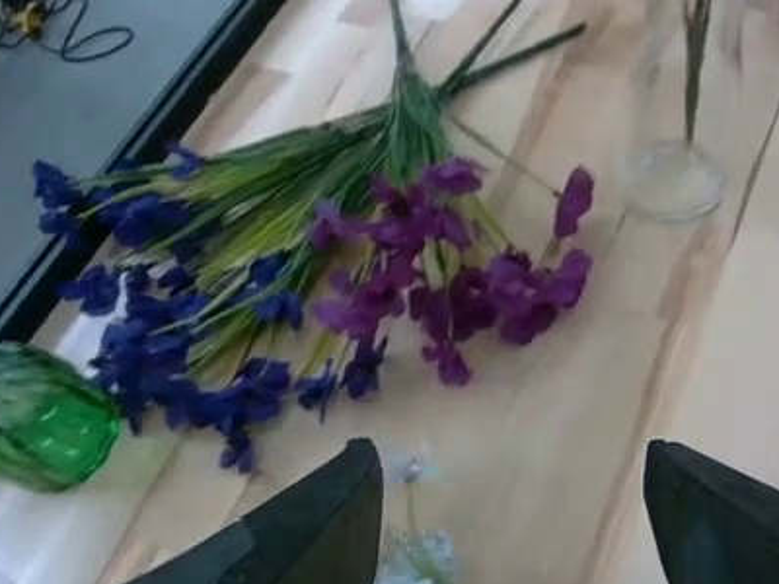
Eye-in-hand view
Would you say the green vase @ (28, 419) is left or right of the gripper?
left
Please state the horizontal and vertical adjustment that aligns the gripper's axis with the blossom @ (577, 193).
4.8 cm right, then 2.4 cm up
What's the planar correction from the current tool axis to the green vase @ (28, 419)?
21.6 cm left, then 7.5 cm down
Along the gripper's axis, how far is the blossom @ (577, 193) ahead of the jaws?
about 22.9 cm
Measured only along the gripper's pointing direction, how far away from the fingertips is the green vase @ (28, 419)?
about 17.3 cm
